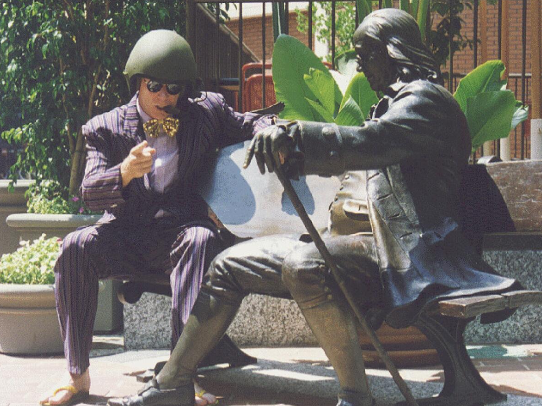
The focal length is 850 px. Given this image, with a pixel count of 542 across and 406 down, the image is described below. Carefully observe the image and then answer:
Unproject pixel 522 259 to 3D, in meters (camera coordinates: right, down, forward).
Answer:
(1.33, 0.30, 4.50)

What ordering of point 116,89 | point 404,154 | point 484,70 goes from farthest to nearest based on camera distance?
1. point 116,89
2. point 484,70
3. point 404,154

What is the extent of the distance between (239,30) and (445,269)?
260cm

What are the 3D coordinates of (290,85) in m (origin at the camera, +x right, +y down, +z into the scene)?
(0.10, -0.57, 4.16)

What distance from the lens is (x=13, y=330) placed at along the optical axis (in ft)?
14.4

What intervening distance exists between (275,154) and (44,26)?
4.03 m

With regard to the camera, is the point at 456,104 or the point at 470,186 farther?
the point at 470,186

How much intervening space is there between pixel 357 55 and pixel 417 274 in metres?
0.79

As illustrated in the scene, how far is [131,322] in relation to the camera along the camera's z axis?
453cm

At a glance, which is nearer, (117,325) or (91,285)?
(91,285)

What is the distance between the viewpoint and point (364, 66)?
285 centimetres

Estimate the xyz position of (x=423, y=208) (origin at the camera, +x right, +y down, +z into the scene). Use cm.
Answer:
(49, 2, 272)

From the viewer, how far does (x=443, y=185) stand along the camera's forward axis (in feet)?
9.04

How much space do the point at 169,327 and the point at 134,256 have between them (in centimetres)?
121

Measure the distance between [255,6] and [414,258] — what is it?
17753 millimetres

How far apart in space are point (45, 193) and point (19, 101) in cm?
86

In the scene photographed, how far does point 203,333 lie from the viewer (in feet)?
9.50

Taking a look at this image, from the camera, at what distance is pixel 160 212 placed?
345 centimetres

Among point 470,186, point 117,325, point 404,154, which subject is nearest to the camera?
point 404,154

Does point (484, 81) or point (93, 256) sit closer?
point (93, 256)

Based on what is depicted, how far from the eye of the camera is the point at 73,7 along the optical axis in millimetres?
6222

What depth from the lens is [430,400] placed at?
2.97 metres

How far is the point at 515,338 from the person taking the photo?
4548mm
